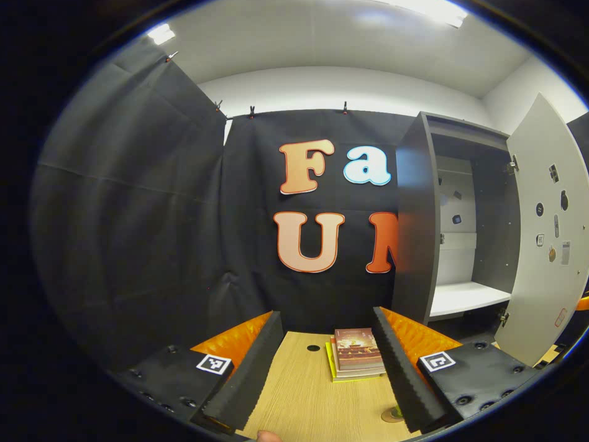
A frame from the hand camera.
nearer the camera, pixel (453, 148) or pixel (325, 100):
pixel (453, 148)
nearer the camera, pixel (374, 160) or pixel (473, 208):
pixel (473, 208)
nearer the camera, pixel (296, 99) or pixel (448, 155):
pixel (448, 155)
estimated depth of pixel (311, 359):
59.1 centimeters
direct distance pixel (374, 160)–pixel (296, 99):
85.6 centimeters
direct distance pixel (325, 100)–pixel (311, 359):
169.2 centimeters
